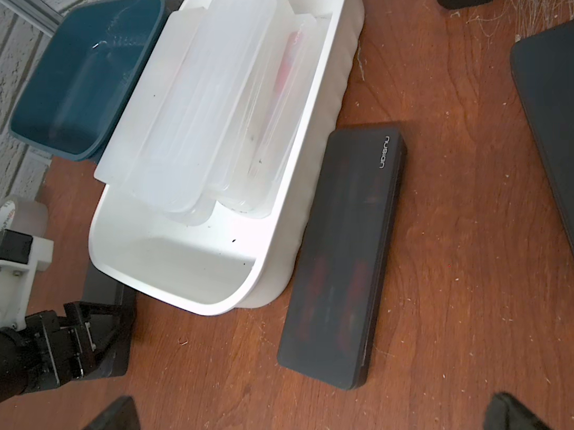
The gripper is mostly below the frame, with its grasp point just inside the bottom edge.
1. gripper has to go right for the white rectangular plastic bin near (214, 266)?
No
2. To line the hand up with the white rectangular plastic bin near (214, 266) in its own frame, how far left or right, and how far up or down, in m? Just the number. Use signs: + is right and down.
-0.106, 0.122
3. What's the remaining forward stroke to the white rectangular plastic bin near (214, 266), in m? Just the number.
0.244
